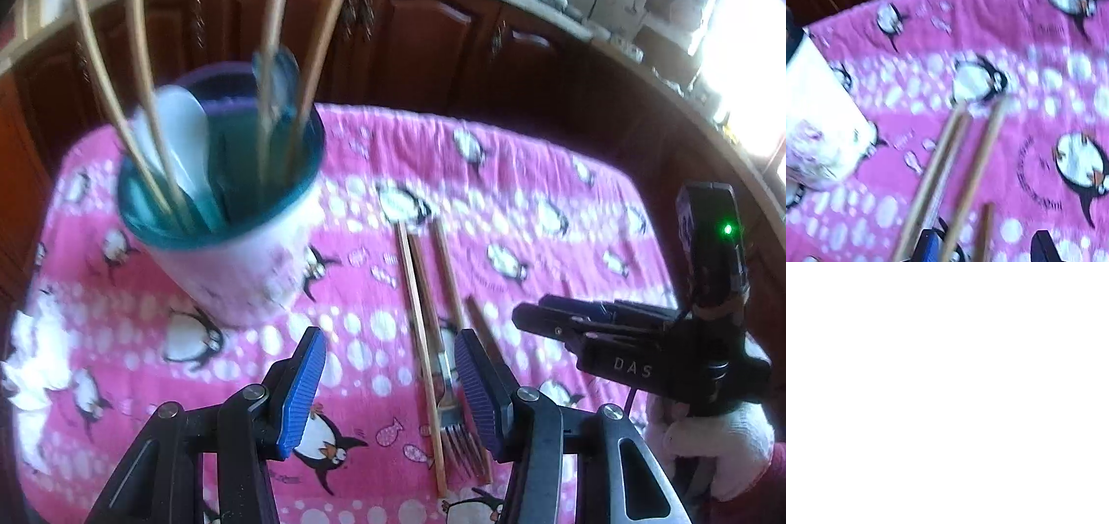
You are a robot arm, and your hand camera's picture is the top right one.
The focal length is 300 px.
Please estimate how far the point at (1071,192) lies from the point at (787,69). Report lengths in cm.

20.5

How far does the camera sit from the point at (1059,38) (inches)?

8.5

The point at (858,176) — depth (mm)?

251

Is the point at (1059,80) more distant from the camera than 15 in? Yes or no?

no

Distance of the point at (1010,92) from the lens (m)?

0.228

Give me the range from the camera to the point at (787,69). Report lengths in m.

0.185

